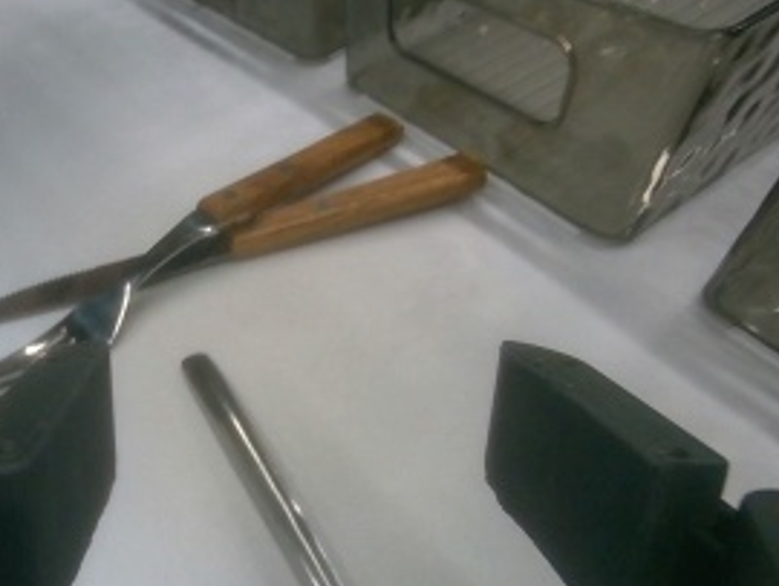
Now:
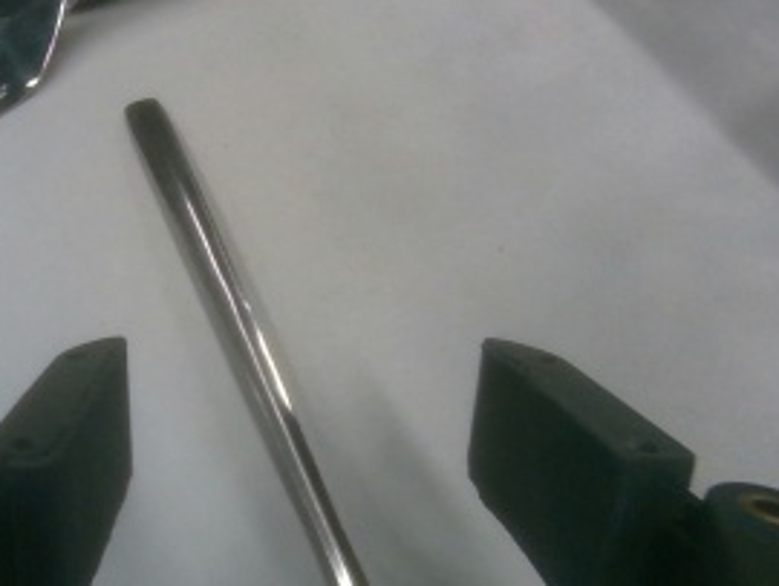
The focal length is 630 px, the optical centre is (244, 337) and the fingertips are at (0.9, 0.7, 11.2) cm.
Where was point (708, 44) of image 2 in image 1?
[617, 287]
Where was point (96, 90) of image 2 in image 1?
[158, 349]
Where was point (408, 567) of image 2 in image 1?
out of view
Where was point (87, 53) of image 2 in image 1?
[149, 322]
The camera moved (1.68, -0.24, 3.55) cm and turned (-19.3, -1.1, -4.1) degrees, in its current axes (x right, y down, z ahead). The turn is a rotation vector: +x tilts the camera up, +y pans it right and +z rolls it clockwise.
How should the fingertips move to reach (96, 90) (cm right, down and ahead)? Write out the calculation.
Match in image 1: (158, 349)
Lens distortion: small
Without the rotation = (158, 349) rotated by (19.3, 1.1, 4.1) degrees = (173, 124)
Disparity in x = 173 - 96 = 77 px
Pixels from centre = 173 - 244 = -71 px
Depth = (focal length × move right - pixels from centre × move ahead) / disparity = (630 × 1.68 - (-71) × 3.55) / 77 = (1058.4 - (-252.05)) / 77 = 1310.45 / 77 = 17.0 cm
Right of the camera = (x - centre x) × depth / focal length = (96 - 244) × 17.0 / 630 = -4.0 cm
Down from the camera = (y - centre y) × depth / focal length = (90 - 337) × 17.0 / 630 = -6.7 cm
Offset = (right, down, depth) - fingertips = (-4.0, -6.7, 17.0) - (0.9, 0.7, 11.2) = (-4.9, -7.4, 5.8) cm
Between the fingers? no
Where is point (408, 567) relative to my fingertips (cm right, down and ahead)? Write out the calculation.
Match in image 1: out of view, so can't triangulate
Estimated depth ≈ 12.4 cm
Right of the camera = (x - centre x) × depth / focal length = (408 - 244) × 12.4 / 630 = 3.2 cm
Down from the camera = (y - centre y) × depth / focal length = (567 - 337) × 12.4 / 630 = 4.5 cm
Offset = (right, down, depth) - fingertips = (3.2, 4.5, 12.4) - (0.9, 0.7, 11.2) = (2.3, 3.8, 1.2) cm
Between the fingers? no
